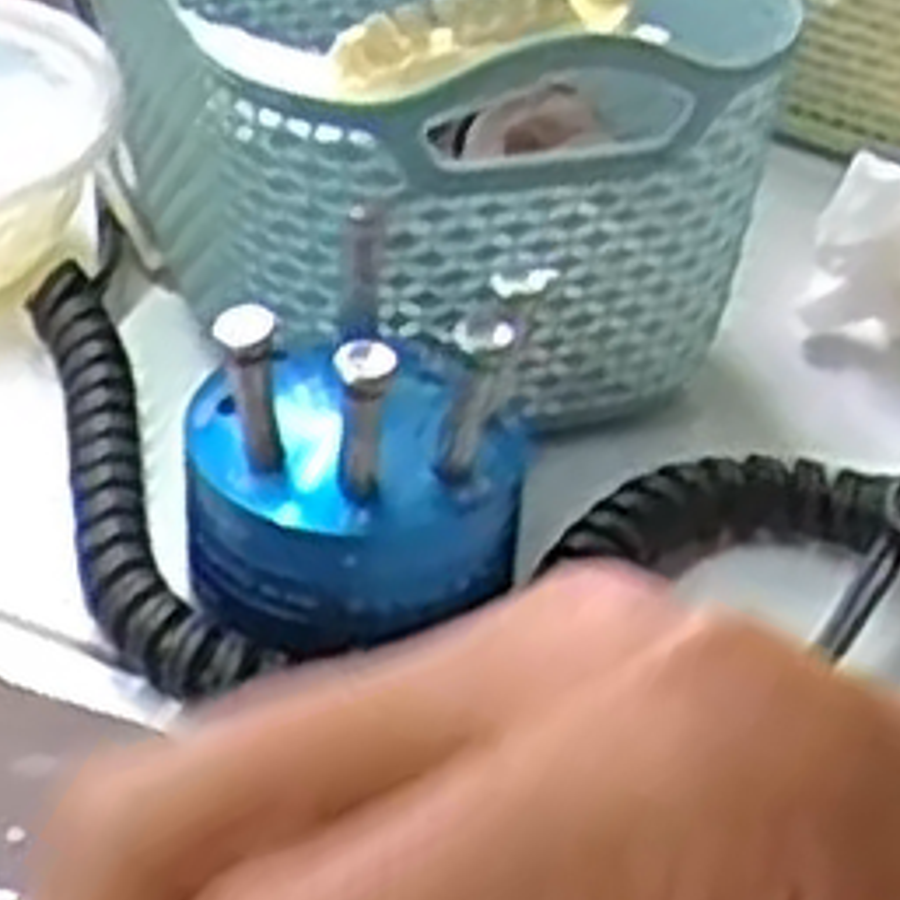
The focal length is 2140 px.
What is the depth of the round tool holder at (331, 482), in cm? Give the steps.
Endpoints: (182, 464), (531, 464)
Actual span ≈ 5.9 cm
Apparent span = 531 − 182 = 349 px
Depth = focal length × actual span ÷ apparent span = 2140 × 5.9 ÷ 349 = 36.2 cm
